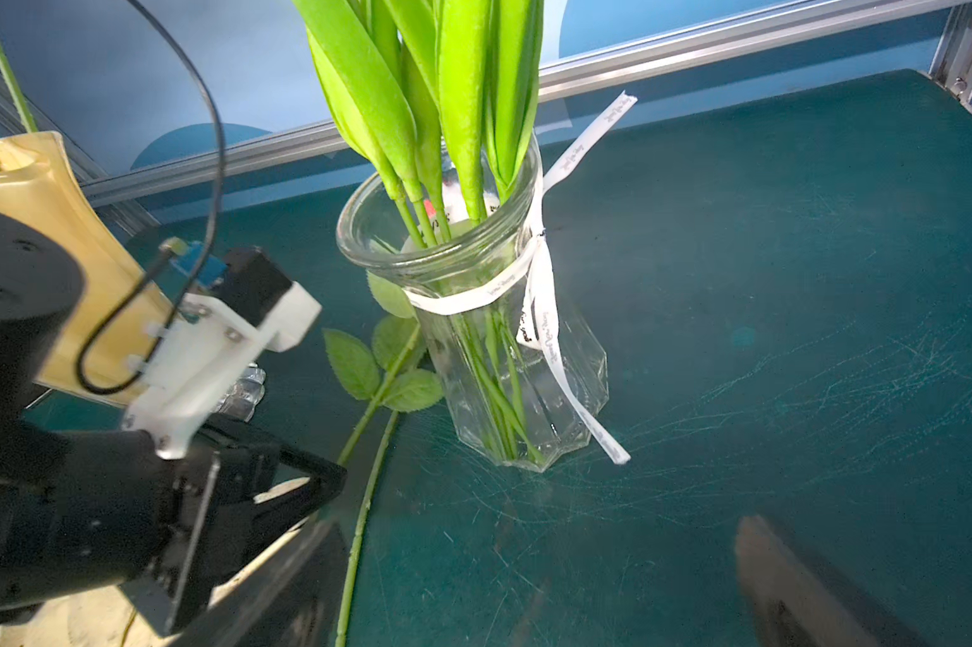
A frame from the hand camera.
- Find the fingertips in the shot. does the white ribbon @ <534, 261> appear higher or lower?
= Higher
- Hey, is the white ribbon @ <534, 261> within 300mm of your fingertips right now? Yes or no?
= Yes
